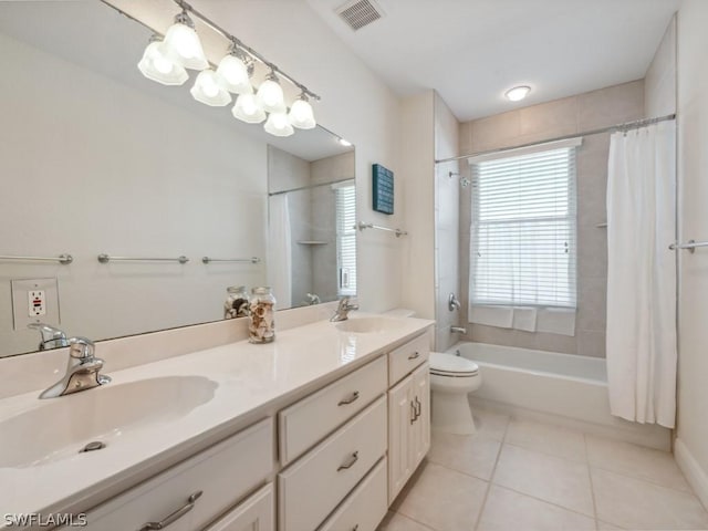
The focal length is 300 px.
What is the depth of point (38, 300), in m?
0.80
